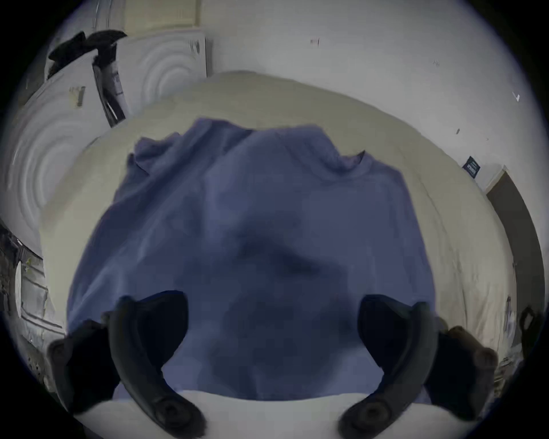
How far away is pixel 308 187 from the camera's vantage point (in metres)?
0.16

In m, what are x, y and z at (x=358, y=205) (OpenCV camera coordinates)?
(0.091, -0.017, 0.163)

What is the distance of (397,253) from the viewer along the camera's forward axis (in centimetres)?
13.8

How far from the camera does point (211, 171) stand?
0.16 metres

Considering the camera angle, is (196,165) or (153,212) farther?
(196,165)

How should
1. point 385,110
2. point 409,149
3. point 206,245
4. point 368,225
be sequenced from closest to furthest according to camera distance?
point 206,245 → point 368,225 → point 409,149 → point 385,110

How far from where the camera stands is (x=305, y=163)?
171 millimetres

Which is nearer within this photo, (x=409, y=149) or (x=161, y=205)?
(x=161, y=205)

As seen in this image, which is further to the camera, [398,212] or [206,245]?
[398,212]

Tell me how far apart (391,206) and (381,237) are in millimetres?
52

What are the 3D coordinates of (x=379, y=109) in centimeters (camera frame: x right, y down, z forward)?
(49.4, -52.8, 54.7)

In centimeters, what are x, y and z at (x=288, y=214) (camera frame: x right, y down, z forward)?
(1.2, -0.5, 14.6)

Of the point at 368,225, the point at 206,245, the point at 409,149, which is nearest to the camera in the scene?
the point at 206,245

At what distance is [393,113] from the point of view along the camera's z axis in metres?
0.61

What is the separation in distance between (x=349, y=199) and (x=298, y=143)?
85mm

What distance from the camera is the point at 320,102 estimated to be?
375 mm

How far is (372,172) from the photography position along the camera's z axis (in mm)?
192

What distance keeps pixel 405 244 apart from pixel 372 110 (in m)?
0.61

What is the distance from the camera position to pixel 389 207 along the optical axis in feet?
0.55

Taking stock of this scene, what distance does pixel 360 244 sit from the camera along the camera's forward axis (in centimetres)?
14.0

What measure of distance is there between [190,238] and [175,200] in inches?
1.84

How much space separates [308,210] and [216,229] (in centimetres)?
8.6

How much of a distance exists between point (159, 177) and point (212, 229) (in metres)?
0.10
